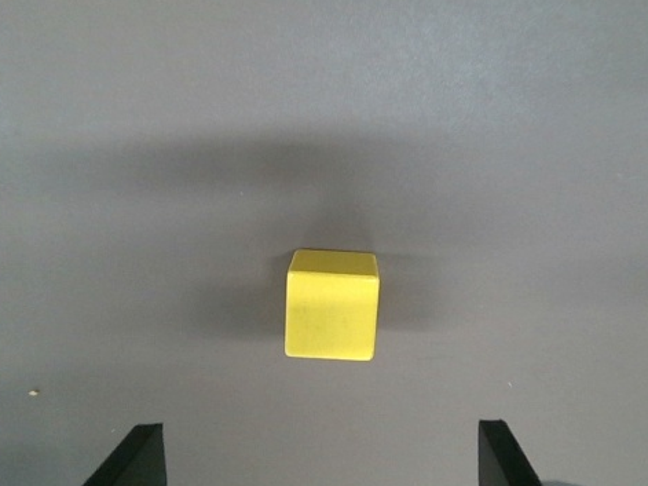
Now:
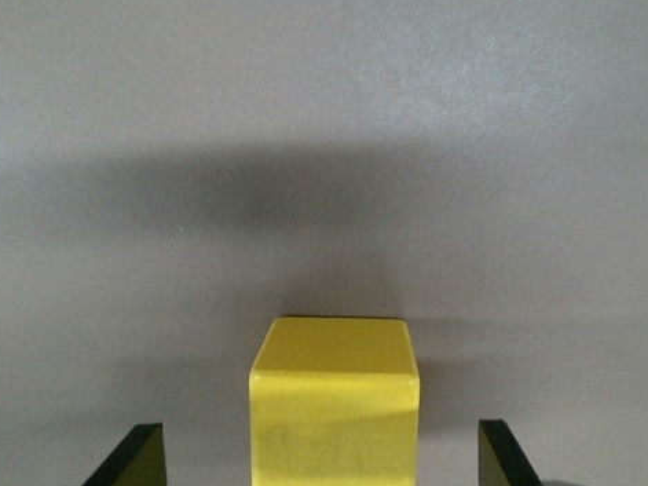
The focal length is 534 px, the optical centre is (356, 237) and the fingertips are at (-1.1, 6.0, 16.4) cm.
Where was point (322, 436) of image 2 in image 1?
[325, 310]
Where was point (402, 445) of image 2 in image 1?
[369, 315]
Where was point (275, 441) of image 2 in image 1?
[300, 311]
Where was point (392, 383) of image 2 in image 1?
[364, 280]
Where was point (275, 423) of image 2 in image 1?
[300, 301]
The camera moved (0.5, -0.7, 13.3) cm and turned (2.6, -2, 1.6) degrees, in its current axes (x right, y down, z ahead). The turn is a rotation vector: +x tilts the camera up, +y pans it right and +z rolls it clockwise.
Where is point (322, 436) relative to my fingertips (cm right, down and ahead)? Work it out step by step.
In image 1: (325, 310)
Lens distortion: small
Corrected for the turn = (325, 310) rotated by (-2.6, 2, -1.6) degrees = (346, 335)
Disparity in y = 335 - 436 = -101 px
Pixels from centre = 335 - 237 = 98 px
Depth = (focal length × move down - pixels from centre × move ahead) / disparity = (534 × (-0.7) - 98 × 13.3) / (-101) = (-373.8 - 1303.4) / (-101) = -1677.2 / (-101) = 16.6 cm
Right of the camera = (x - centre x) × depth / focal length = (322 - 356) × 16.6 / 534 = -1.1 cm
Down from the camera = (y - centre y) × depth / focal length = (436 - 237) × 16.6 / 534 = 6.2 cm
Offset = (right, down, depth) - fingertips = (-1.1, 6.2, 16.6) - (-1.1, 6.0, 16.4) = (0.0, 0.2, 0.2) cm
Would closing now pinch that exact spot? yes
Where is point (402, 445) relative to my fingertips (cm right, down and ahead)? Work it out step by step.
In image 1: (369, 315)
Lens distortion: small
Corrected for the turn = (369, 315) rotated by (-2.6, 2, -1.6) degrees = (390, 339)
Disparity in y = 339 - 445 = -106 px
Pixels from centre = 339 - 237 = 102 px
Depth = (focal length × move down - pixels from centre × move ahead) / disparity = (534 × (-0.7) - 102 × 13.3) / (-106) = (-373.8 - 1356.6) / (-106) = -1730.4 / (-106) = 16.3 cm
Right of the camera = (x - centre x) × depth / focal length = (402 - 356) × 16.3 / 534 = 1.4 cm
Down from the camera = (y - centre y) × depth / focal length = (445 - 237) × 16.3 / 534 = 6.3 cm
Offset = (right, down, depth) - fingertips = (1.4, 6.3, 16.3) - (-1.1, 6.0, 16.4) = (2.5, 0.3, -0.1) cm
Would closing now pinch that exact spot? maybe
